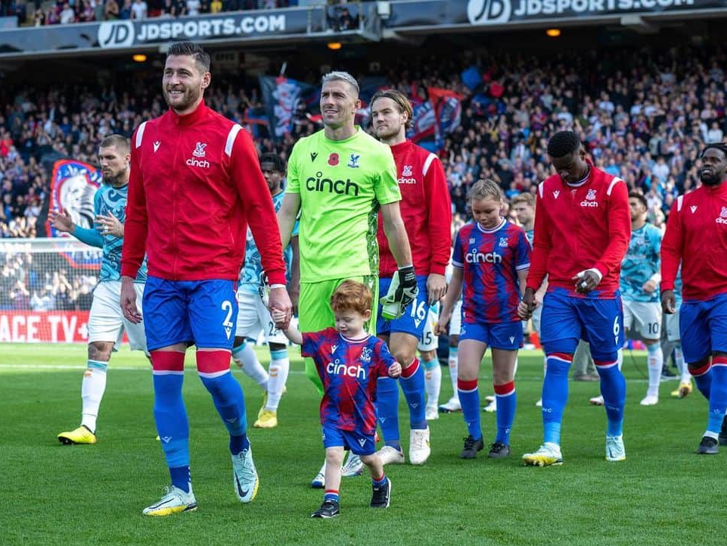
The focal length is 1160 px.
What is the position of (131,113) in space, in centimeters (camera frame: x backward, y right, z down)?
(-3990, -798, -546)

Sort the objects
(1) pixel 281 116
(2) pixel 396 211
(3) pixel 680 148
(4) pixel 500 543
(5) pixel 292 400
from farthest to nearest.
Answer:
1. (1) pixel 281 116
2. (3) pixel 680 148
3. (5) pixel 292 400
4. (2) pixel 396 211
5. (4) pixel 500 543

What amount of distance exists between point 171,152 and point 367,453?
6.19ft

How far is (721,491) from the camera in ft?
22.2

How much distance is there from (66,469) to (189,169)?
2.62 m

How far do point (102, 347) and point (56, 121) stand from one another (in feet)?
108

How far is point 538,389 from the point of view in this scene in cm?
1483

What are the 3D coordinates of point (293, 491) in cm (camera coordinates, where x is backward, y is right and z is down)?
(-681, -41, 128)

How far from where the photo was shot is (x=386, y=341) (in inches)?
317

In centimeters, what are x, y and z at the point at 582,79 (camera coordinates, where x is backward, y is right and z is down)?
(-3337, 629, -553)

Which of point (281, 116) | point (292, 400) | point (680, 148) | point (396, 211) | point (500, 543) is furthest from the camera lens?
point (281, 116)

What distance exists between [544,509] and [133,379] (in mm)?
10584

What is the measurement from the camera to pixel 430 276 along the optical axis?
25.7 ft

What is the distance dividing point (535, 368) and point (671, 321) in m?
4.54

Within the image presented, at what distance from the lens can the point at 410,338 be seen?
25.7 ft

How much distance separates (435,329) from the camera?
1008 cm

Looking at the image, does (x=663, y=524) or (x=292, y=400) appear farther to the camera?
(x=292, y=400)

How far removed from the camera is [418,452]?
26.2 ft

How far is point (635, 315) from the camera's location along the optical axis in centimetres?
1392

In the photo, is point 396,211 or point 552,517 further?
point 396,211

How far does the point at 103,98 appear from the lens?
1622 inches

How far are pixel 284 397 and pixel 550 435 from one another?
6142mm

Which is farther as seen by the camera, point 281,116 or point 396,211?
point 281,116
